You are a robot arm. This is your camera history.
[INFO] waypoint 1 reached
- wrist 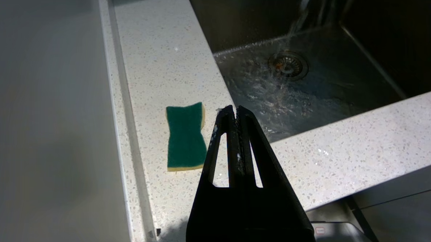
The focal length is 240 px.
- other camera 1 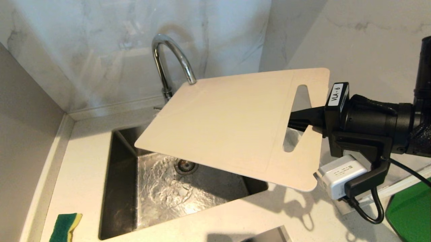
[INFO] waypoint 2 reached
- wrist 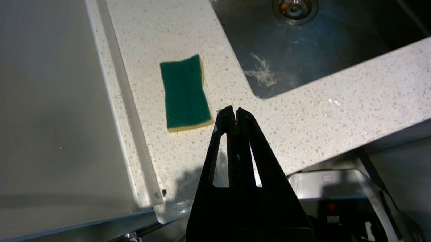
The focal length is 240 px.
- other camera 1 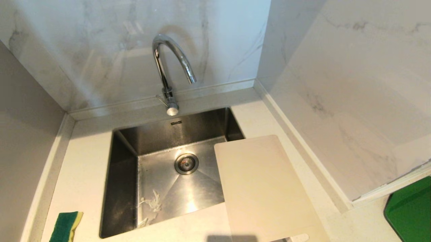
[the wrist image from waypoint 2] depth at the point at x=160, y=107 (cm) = 32.0
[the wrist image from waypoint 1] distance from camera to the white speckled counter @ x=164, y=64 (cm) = 41.2
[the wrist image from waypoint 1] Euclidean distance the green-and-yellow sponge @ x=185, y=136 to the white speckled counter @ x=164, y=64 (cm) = 15.2
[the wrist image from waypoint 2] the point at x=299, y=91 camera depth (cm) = 31.5
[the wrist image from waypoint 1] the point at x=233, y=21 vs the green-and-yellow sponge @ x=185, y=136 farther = point at x=233, y=21
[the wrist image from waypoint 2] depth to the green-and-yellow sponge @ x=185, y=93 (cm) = 31.0
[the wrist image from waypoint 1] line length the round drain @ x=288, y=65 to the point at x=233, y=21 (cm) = 20.9
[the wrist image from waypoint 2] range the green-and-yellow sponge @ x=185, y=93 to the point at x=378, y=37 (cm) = 56.1
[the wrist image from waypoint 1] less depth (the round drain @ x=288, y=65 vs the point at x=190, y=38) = point at x=190, y=38
